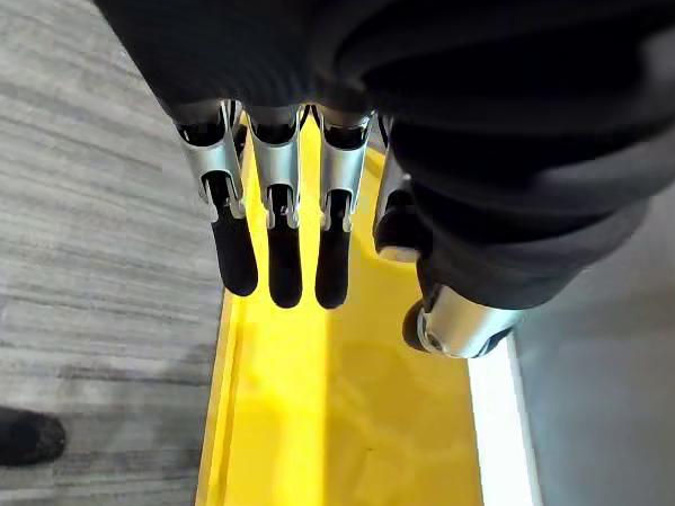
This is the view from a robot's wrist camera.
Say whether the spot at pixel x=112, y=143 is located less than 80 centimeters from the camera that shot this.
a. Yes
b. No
a. Yes
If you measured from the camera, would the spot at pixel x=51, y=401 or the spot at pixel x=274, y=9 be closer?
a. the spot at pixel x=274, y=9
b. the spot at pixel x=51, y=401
a. the spot at pixel x=274, y=9
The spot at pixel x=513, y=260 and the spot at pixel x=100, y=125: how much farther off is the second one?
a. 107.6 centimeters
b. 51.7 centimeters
b. 51.7 centimeters
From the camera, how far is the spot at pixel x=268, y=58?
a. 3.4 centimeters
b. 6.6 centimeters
b. 6.6 centimeters
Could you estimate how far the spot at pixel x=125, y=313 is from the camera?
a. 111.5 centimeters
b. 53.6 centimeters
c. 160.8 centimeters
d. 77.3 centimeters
b. 53.6 centimeters
